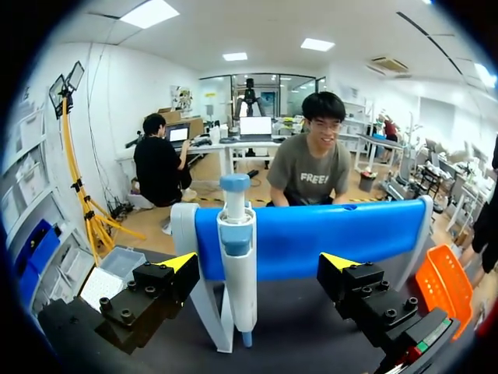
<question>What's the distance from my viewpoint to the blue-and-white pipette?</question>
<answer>About 95 millimeters.</answer>
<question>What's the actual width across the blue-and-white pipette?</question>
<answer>About 22 millimeters.</answer>
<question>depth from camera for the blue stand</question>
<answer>I'd estimate 126 millimeters.</answer>
